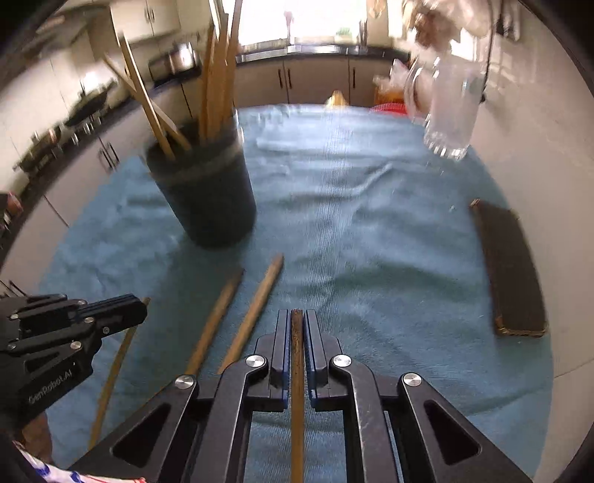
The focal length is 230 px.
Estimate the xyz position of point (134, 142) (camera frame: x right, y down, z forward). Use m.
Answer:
(-0.859, -0.621, 0.901)

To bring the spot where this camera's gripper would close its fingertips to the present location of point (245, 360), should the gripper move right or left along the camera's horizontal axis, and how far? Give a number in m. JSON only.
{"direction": "left", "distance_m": 0.019}

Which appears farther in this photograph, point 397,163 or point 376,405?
point 397,163

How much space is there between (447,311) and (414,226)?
8.9 cm

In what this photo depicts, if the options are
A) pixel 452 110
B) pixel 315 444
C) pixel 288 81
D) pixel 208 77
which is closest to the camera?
pixel 315 444

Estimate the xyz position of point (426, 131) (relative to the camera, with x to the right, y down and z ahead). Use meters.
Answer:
(0.221, -0.208, 0.290)

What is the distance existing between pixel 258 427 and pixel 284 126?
1.347ft

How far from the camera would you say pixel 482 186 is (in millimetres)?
228

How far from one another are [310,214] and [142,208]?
0.760 ft

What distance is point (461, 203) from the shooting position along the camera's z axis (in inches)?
8.33

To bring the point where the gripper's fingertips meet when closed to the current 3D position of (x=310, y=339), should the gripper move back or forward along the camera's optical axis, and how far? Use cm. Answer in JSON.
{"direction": "back", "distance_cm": 3.2}

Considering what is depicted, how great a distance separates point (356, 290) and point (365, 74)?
1317mm

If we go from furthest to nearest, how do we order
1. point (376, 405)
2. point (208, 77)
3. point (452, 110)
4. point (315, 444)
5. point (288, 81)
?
point (288, 81) > point (452, 110) > point (208, 77) > point (315, 444) > point (376, 405)

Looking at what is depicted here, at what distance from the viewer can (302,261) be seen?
0.618 ft

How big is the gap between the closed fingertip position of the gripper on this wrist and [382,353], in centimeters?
6.8

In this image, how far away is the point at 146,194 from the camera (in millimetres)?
281

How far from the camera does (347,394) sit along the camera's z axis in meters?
0.07

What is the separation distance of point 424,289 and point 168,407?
0.600ft

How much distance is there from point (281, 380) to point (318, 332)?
0.111 ft

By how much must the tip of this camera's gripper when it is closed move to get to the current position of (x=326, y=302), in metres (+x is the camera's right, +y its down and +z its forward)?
(0.023, -0.003, 0.036)

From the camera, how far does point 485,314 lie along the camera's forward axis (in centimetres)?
13.8

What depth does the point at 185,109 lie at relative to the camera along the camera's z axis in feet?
3.99

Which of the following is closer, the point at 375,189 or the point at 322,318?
the point at 322,318

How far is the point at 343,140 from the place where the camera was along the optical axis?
0.30 metres

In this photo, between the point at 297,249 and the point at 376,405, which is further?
the point at 297,249

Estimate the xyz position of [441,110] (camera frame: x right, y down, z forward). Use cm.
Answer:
(22.3, -21.9, 23.4)

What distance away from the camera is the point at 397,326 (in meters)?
0.15
